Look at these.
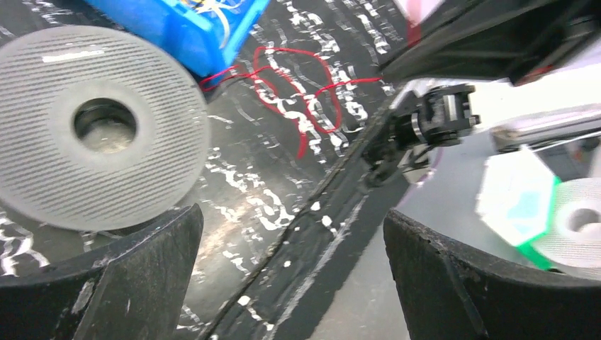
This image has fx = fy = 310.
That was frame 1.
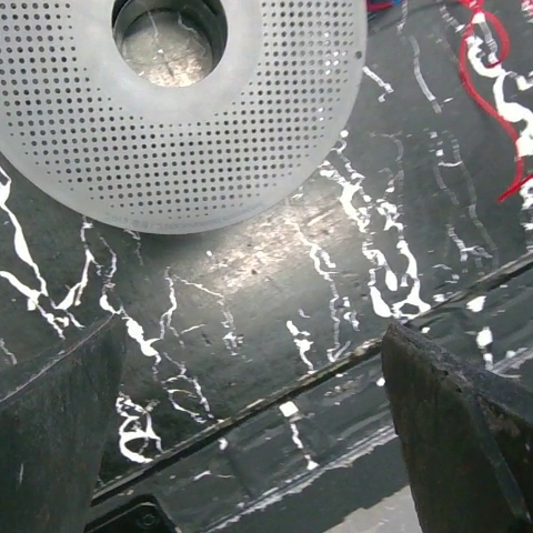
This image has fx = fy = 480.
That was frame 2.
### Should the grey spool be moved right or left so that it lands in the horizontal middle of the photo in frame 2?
Right.

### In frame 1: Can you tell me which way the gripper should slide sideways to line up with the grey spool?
Left.

